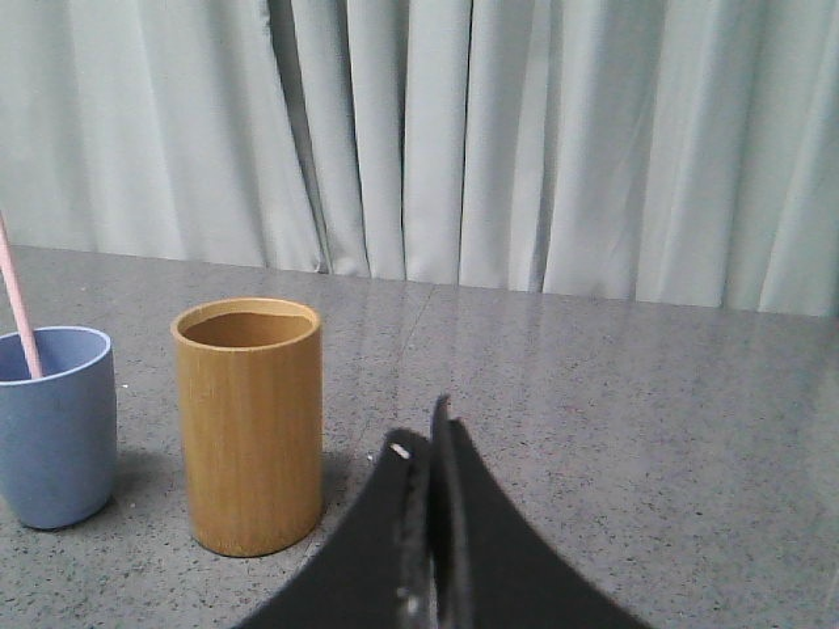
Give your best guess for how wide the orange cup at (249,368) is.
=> approx. 78 mm
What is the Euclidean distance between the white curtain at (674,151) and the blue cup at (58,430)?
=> approx. 675 mm
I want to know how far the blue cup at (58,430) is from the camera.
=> approx. 362 mm
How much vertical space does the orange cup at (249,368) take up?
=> approx. 128 mm
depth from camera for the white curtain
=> approx. 749 mm
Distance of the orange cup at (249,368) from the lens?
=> approx. 335 mm
